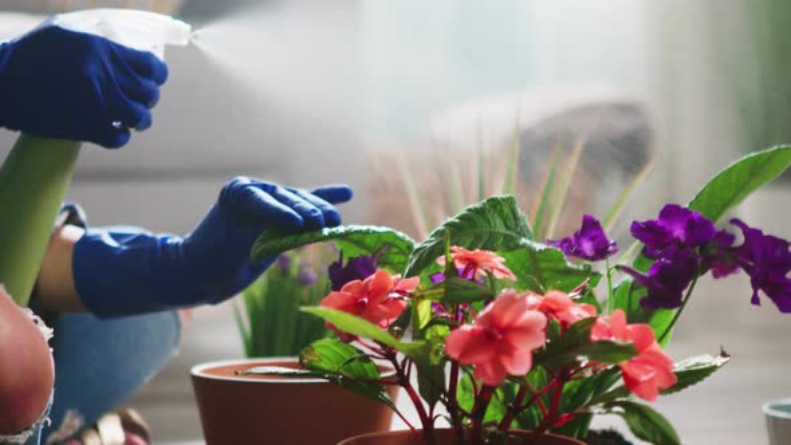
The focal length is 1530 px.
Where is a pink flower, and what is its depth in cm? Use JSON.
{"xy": [499, 339], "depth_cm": 86.4}
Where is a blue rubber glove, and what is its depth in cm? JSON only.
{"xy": [196, 255], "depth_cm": 126.0}
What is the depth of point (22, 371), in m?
1.012
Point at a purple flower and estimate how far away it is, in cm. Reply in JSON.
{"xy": [673, 229], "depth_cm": 94.9}
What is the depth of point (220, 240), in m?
1.223
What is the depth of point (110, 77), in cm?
119.3
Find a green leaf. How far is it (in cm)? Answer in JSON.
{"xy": [343, 241], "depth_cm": 106.7}
